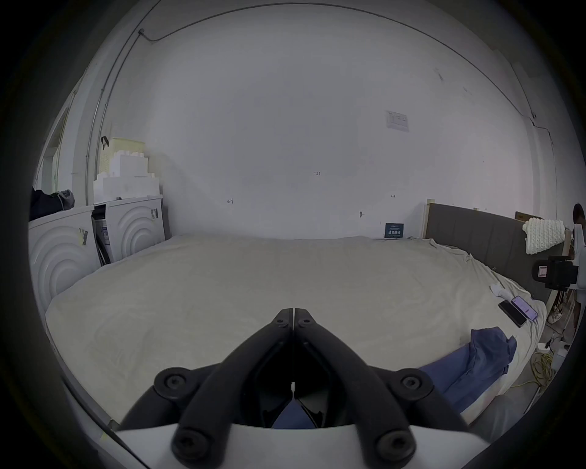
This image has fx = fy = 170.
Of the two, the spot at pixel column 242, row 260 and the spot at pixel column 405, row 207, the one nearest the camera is the spot at pixel column 242, row 260.
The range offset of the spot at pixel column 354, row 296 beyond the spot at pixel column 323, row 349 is 0.438 m.
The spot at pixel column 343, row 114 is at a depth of 1.057 m.
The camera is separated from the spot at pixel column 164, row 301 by 0.415 m.
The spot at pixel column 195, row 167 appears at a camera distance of 1.176 m.
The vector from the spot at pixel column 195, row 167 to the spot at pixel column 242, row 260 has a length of 0.950 m.
